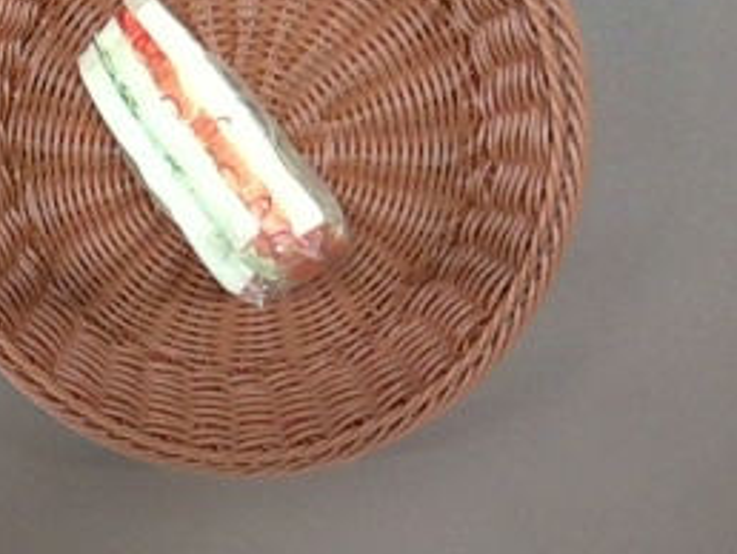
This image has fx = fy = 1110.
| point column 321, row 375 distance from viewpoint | 55.0 centimetres |
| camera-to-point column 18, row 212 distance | 52.0 centimetres |
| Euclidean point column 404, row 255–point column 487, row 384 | 8.5 centimetres |
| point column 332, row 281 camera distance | 54.7 centimetres |
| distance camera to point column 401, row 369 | 53.6 centimetres |
